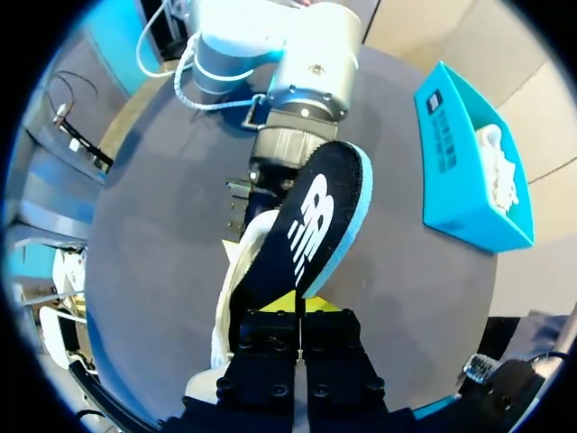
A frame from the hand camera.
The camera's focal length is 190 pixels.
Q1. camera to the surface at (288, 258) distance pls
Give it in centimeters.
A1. roughly 11.1 cm

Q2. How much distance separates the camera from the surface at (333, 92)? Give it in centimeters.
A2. roughly 15.2 cm

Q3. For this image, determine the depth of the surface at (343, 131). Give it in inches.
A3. roughly 11.9 in

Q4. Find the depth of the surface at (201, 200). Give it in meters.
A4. roughly 0.253 m

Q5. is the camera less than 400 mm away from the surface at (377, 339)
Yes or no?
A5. yes

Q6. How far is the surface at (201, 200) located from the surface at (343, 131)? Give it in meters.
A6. roughly 0.260 m

